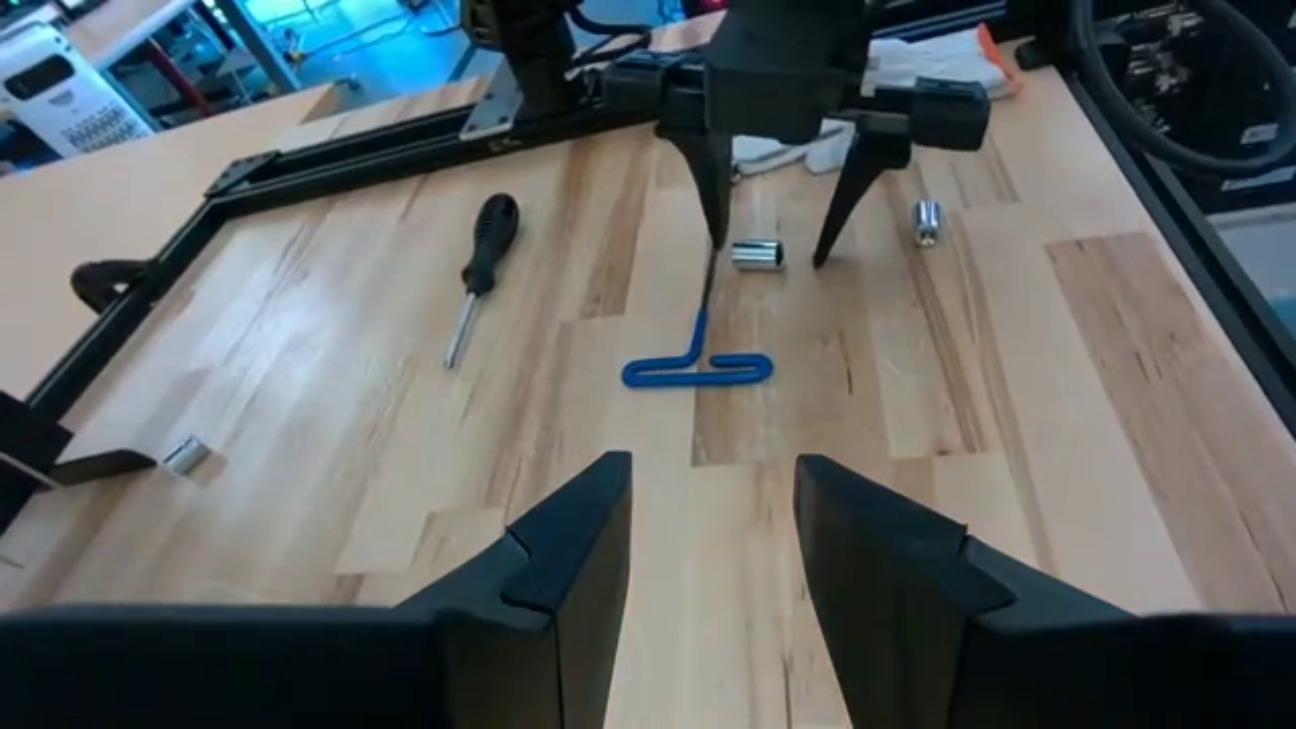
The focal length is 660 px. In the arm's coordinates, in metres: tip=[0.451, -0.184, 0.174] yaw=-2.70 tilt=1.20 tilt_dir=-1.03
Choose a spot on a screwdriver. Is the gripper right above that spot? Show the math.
Screwdriver: pixel (497, 219)
Spot straight below the gripper: below the image
Offset right in the image ≈ -0.154 m
Offset up in the image ≈ 0.343 m
Image right, in the arm's axes = (cos(yaw), sin(yaw)) = (cos(-2.70), sin(-2.70)) = (-0.904, -0.427)
Image up, in the arm's axes = (-sin(yaw), cos(yaw)) = (0.427, -0.904)
Move = offset right * image right + offset up * image up = -0.154 * (-0.904, -0.427) + 0.343 * (0.427, -0.904) = (0.286, -0.244) m
New position = tip + move = (0.451, -0.184) + (0.286, -0.244) = (0.737, -0.428) m
Length of the move = sqrt(0.286^2 + (-0.244)^2) = 0.376 m
Lined up (within 0.02 m)? 0.376 >= 0.02, so no
